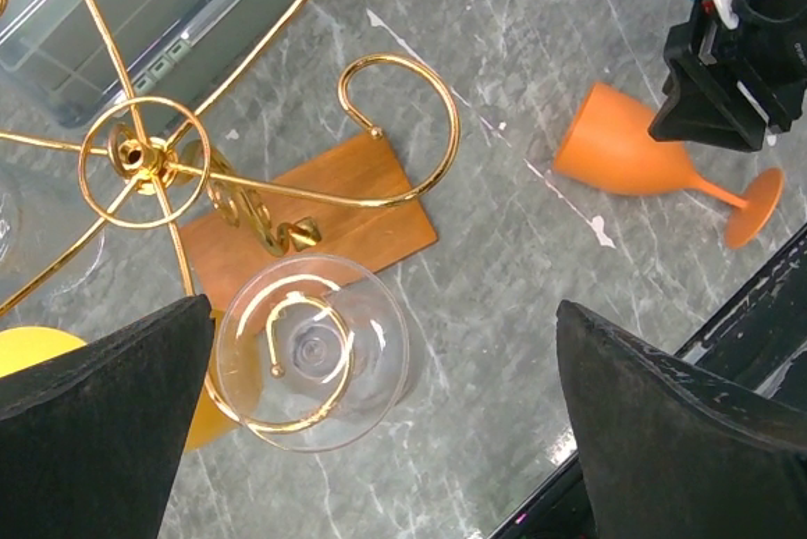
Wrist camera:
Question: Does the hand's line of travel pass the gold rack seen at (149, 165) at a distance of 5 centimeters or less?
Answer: No.

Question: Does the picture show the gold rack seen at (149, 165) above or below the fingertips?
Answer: Above.

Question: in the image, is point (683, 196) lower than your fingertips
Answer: No.

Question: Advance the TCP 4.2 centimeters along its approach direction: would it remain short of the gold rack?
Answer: Yes.

